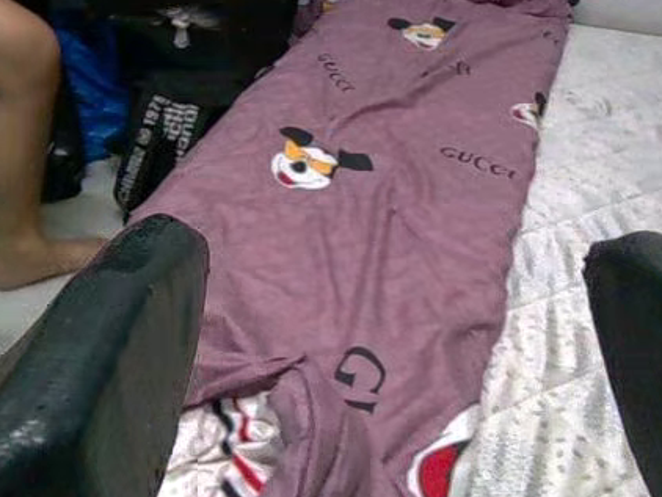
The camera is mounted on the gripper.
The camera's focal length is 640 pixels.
Would you say the surface at (502, 171) sits under 370 millimeters away from the camera? (yes/no)
No.
Distance of the surface at (101, 369) from the lens?
63 millimeters.
Which is further off, the surface at (40, 348) or the surface at (617, 88)?
The surface at (617, 88).
Where along the depth axis is the surface at (447, 431), counting from the camera?
490 millimeters.
Is the surface at (298, 442) nearer to the camera than the surface at (399, 188), or the other way round?
The surface at (298, 442).
Distance, the surface at (399, 188) to the surface at (502, 171)?
143 millimeters.
